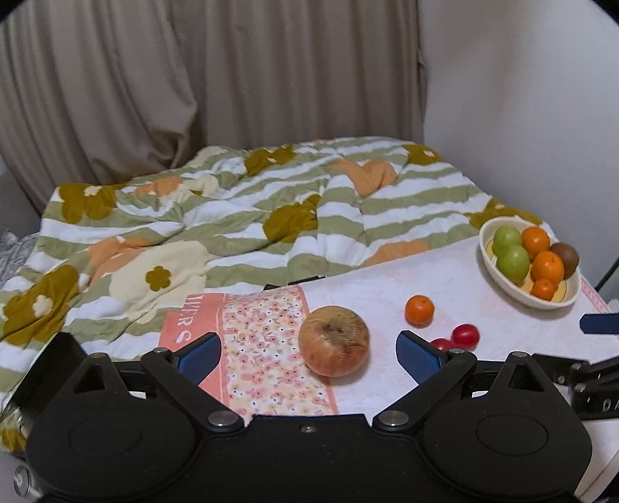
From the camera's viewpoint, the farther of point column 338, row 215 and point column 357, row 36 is point column 357, row 36.
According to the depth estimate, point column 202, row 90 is 103 centimetres from the camera.
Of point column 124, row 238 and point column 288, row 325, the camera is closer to point column 288, row 325.
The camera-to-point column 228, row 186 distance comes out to 99 centimetres.
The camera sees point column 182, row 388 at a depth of 7 centimetres.
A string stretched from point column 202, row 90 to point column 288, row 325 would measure 118 centimetres.
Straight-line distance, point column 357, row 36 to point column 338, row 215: 101 centimetres.
